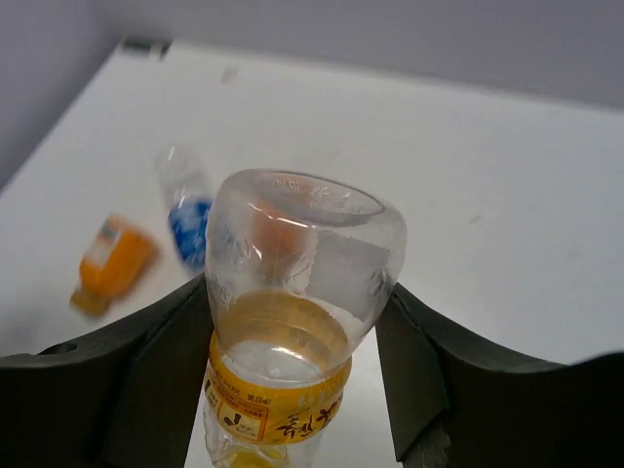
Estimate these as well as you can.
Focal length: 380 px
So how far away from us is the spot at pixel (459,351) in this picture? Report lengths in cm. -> About 7.6 centimetres from the camera.
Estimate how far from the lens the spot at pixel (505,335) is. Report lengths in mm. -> The camera is 407 millimetres from the spot at pixel (505,335).
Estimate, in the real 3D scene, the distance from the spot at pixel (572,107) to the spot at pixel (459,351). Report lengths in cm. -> Estimated: 59.3 centimetres.
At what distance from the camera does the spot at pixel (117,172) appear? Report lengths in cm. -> 59.7 centimetres from the camera.
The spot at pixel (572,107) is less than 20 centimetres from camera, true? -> nope
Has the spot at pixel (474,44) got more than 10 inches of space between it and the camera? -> yep
